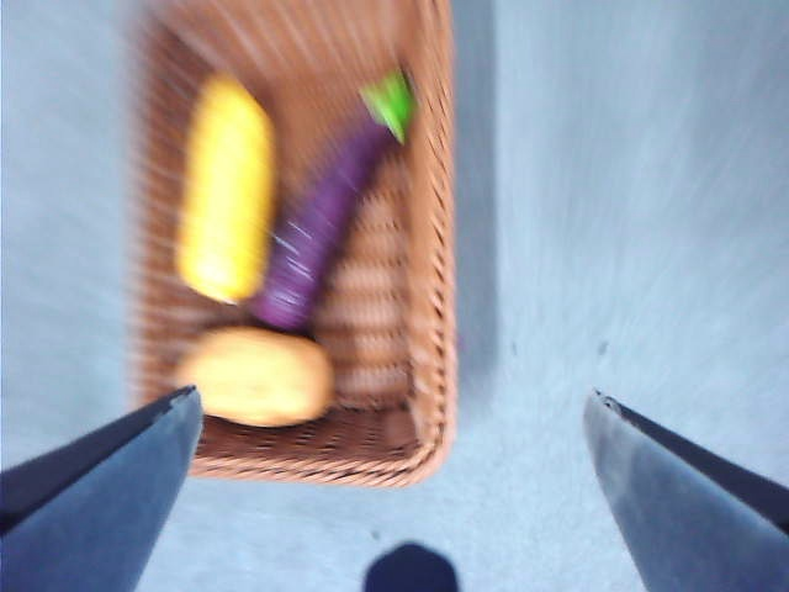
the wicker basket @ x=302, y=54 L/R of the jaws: left
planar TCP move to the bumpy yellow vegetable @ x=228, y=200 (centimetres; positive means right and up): [-10.5, +0.4]
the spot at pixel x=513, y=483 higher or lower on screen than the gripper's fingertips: lower
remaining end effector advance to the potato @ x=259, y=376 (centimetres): 15.3
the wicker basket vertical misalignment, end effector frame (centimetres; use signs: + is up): +8.7
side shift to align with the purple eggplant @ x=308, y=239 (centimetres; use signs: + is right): -5.5
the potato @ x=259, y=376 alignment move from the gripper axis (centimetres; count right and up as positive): [-7.9, -8.0]
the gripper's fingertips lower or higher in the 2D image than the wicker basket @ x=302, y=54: lower
